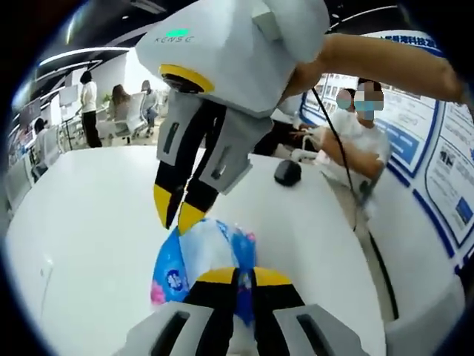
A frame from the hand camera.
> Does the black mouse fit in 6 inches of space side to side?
yes
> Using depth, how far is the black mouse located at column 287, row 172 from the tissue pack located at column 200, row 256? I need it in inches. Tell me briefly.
Roughly 11.0 inches in a straight line.
